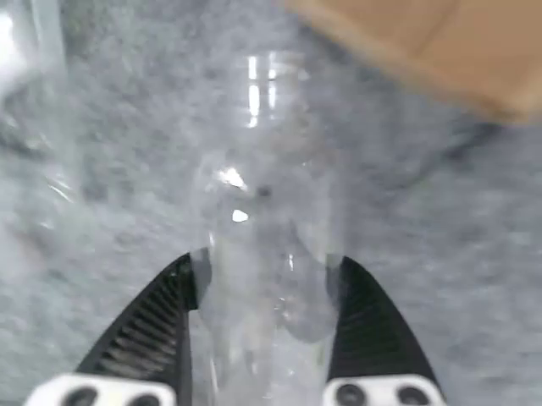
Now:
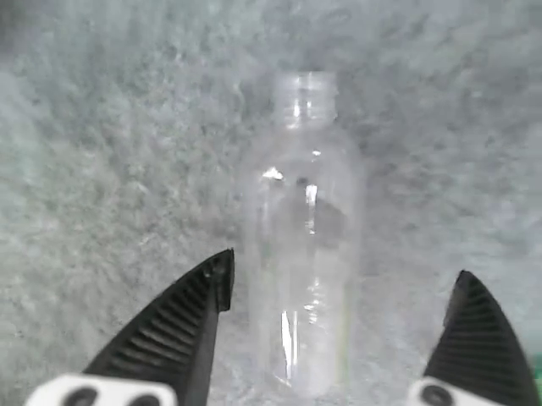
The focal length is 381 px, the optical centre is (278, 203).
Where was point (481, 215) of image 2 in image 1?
out of view
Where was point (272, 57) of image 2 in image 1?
out of view
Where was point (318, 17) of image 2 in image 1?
out of view
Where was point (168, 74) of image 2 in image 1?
out of view
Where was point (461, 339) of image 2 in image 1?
on the gripper
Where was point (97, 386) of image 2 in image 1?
on the gripper
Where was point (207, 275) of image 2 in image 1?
on the gripper
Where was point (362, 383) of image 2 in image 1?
out of view
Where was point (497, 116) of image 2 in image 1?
out of view
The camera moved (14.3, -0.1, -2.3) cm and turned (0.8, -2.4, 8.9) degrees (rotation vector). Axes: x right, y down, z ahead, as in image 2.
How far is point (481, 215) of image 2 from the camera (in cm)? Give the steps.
In image 1: out of view, so can't triangulate
Estimated depth ≈ 15.7 cm
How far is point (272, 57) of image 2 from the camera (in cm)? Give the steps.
In image 1: out of view, so can't triangulate
Estimated depth ≈ 13.1 cm
